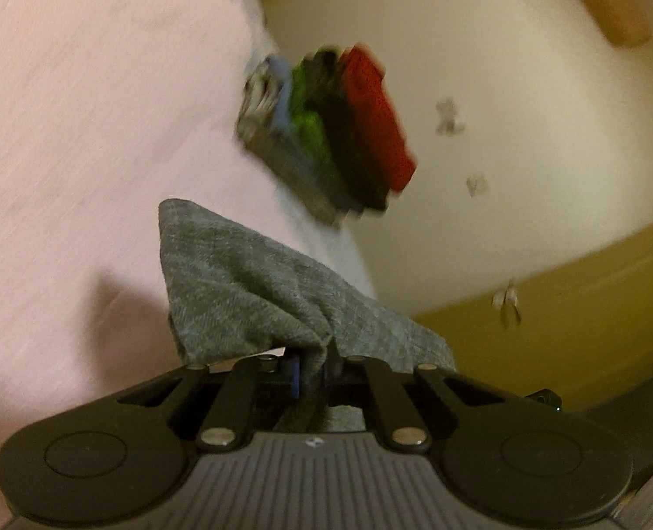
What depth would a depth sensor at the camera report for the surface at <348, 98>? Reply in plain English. Its depth is about 0.451m.
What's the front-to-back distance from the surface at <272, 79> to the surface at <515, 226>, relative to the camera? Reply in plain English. Depth difference is 0.800m.
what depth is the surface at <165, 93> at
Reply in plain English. I'd say 0.349m.
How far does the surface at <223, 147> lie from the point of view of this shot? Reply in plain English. It's 0.443m away.
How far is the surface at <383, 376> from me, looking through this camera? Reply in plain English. Roughly 0.089m.
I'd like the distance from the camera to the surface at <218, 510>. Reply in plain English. Somewhere near 0.039m.
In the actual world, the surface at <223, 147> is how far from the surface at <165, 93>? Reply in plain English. Estimated: 0.123m.
